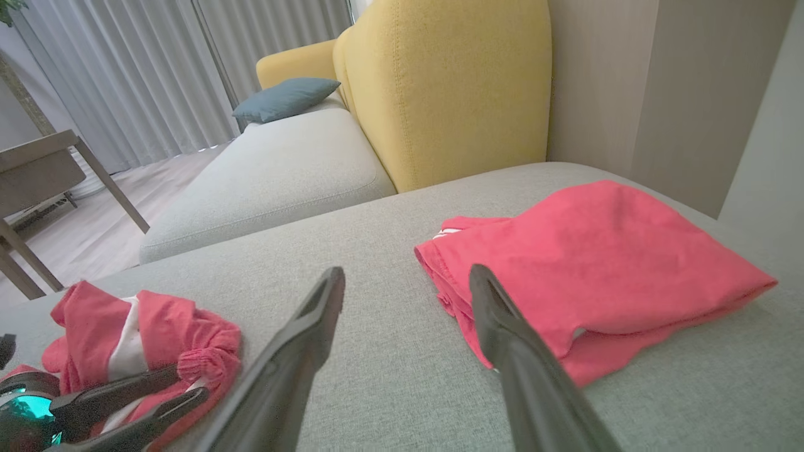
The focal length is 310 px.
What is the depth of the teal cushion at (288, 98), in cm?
165.3
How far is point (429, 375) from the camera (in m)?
0.210
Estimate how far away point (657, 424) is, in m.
0.165
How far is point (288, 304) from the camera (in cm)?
28.9
